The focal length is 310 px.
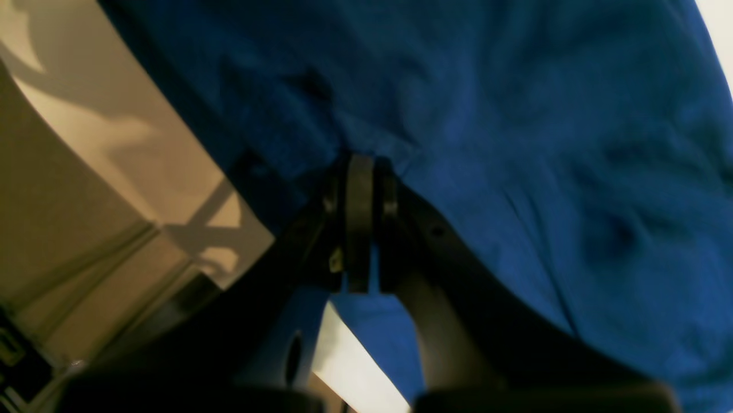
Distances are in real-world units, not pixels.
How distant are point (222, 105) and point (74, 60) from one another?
0.276ft

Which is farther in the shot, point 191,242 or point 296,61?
point 191,242

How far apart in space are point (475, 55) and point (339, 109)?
0.197 feet

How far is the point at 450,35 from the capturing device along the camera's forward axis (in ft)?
0.410

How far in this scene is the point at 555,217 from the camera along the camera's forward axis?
0.502 feet

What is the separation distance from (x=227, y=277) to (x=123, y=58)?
4.97 inches

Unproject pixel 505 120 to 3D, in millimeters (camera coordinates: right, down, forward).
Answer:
(60, -38, 137)

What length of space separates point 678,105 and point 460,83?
0.093 metres

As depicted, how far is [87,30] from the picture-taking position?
147 millimetres

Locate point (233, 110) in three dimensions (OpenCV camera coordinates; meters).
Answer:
(-0.060, -0.044, 0.141)

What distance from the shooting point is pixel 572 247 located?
0.517 feet

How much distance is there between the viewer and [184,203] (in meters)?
0.176

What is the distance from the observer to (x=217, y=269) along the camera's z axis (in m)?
0.190

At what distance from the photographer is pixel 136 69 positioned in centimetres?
15.1

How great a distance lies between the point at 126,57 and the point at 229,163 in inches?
2.69

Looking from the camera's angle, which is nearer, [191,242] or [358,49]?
[358,49]

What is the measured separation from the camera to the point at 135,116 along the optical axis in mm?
160

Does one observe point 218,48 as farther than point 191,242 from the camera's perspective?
No

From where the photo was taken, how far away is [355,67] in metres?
0.132

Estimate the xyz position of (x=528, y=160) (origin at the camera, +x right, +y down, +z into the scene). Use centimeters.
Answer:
(7.4, -2.1, 14.4)

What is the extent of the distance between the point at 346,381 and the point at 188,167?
0.167 metres
